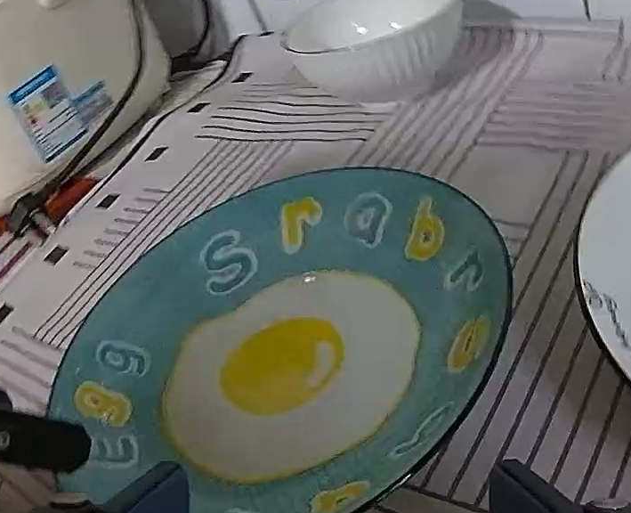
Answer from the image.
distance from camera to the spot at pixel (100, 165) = 53 cm
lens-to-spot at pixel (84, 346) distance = 29 cm
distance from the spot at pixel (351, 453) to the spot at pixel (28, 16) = 41 cm
